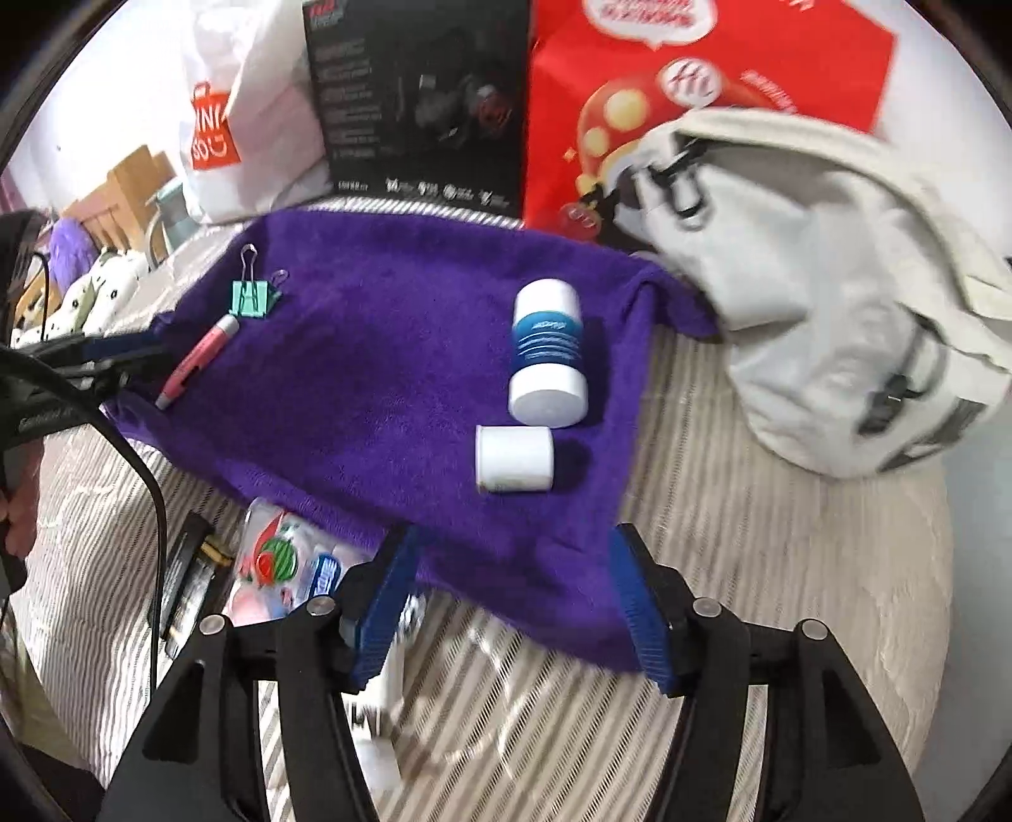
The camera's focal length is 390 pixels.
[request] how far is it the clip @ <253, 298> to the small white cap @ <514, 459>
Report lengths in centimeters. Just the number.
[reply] 23.6
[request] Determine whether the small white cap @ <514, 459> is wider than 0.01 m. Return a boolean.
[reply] True
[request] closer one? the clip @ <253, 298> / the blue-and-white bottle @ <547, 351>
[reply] blue-and-white bottle
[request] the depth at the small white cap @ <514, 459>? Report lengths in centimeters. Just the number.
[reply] 16.2
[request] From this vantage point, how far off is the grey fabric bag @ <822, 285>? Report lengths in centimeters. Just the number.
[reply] 12.1
